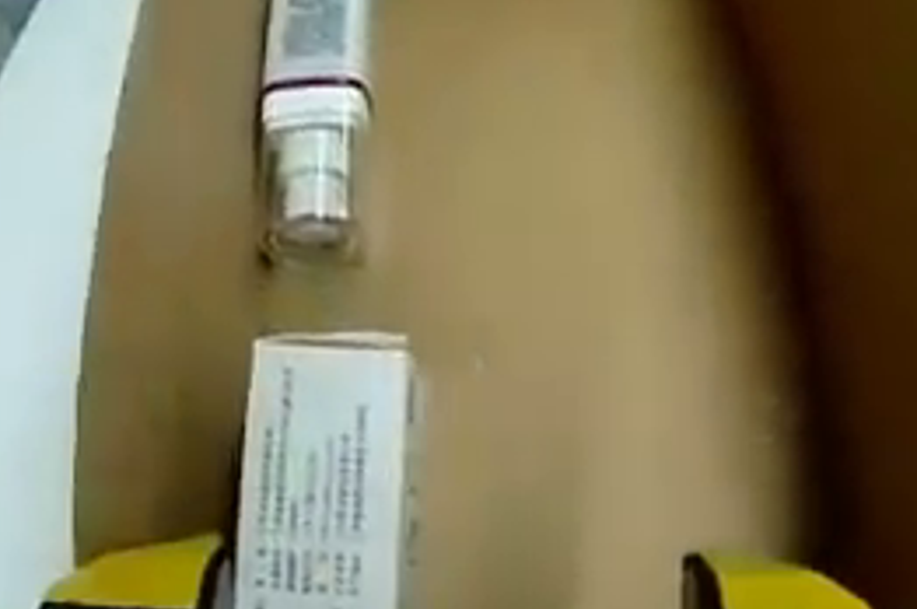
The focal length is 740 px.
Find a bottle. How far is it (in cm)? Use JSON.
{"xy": [316, 99], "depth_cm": 18.5}
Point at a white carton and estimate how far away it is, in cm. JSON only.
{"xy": [323, 537], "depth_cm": 10.8}
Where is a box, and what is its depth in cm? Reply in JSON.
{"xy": [796, 236], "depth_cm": 18.9}
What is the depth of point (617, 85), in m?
0.216
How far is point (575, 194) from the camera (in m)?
0.201
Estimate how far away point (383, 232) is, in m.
0.197
